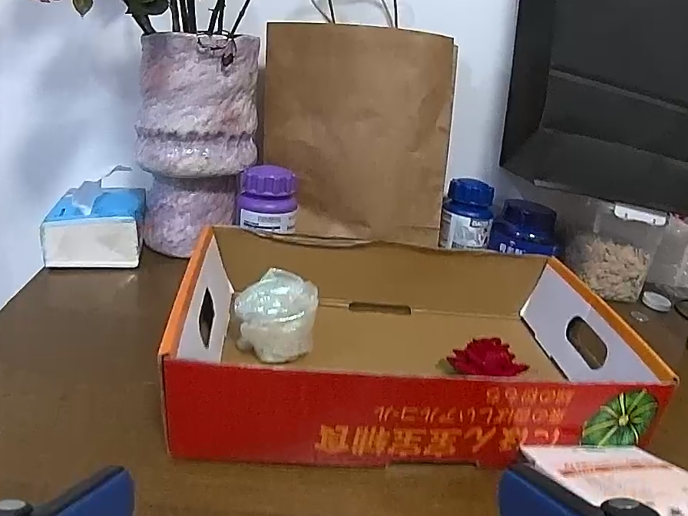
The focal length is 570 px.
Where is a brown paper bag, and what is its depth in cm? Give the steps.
Location: (357, 116)
Edges: (263, 124), (448, 139)
Span in the image = √((448 - 263)² + (139 - 124)²) = 186 px
Actual span ≈ 20.2 cm
Depth = focal length × actual span / span in the image = 570 × 20.2 / 186 = 61.9 cm
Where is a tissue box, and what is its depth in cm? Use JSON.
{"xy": [92, 226], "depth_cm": 53.3}
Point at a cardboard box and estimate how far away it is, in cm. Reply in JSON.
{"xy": [374, 393], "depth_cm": 30.4}
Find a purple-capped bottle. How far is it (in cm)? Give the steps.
Location: (267, 189)
Edges: (239, 195), (296, 201)
Span in the image = √((296 - 239)² + (201 - 195)²) = 57 px
Actual span ≈ 5.8 cm
Depth = focal length × actual span / span in the image = 570 × 5.8 / 57 = 58.0 cm
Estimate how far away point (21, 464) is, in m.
0.301
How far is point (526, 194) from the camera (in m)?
0.670
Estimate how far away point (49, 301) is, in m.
0.485
